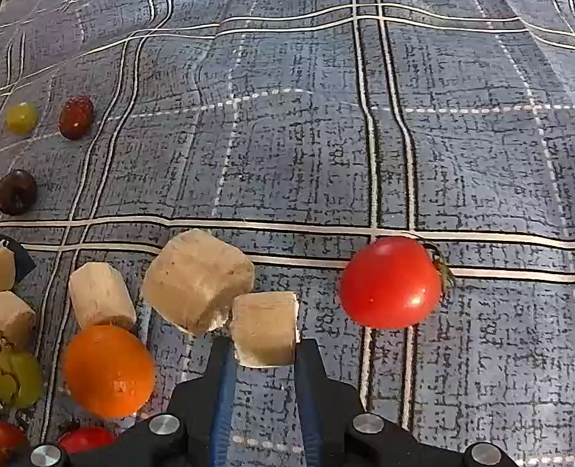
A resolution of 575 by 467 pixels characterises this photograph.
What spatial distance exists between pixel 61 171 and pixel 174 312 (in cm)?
13.7

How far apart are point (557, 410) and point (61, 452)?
0.515ft

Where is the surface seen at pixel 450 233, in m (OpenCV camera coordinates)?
(0.065, 0.000, 0.148)

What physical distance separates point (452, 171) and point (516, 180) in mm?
31

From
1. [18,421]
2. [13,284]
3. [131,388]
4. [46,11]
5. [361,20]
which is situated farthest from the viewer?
[46,11]

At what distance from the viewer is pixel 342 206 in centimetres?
16.3

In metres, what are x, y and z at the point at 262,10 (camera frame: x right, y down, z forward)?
(-0.014, -0.151, 0.235)

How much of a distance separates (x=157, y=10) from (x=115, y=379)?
10.77 inches

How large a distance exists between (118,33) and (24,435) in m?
0.281

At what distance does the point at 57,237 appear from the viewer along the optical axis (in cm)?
18.6

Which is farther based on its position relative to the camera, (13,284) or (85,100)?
(85,100)

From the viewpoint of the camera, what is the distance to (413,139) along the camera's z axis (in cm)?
16.8

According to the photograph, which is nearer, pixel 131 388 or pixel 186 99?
pixel 131 388

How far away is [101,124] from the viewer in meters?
0.214

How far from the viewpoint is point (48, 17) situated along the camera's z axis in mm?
326

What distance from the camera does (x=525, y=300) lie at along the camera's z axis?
13.0 cm

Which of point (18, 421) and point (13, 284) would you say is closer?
point (18, 421)

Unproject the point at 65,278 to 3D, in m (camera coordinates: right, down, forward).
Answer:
(-0.109, 0.022, 0.171)

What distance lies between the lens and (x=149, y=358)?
0.134 meters

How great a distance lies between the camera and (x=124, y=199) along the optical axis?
0.186 metres

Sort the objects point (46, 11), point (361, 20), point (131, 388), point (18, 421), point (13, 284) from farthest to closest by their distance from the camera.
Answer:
point (46, 11), point (361, 20), point (13, 284), point (18, 421), point (131, 388)

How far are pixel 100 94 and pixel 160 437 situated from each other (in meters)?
0.232

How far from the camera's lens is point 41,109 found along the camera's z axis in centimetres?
24.2
